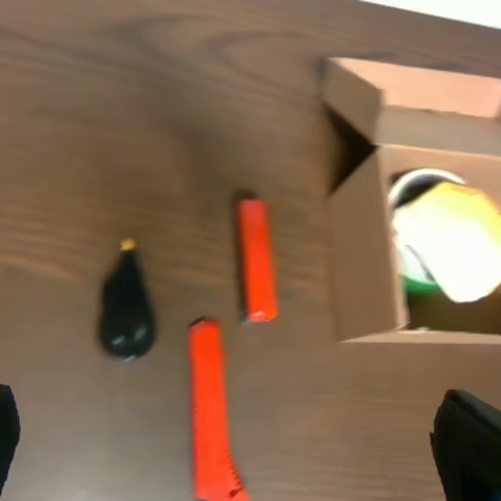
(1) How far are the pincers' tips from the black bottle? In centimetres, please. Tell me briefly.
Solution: Roughly 25.3 centimeters.
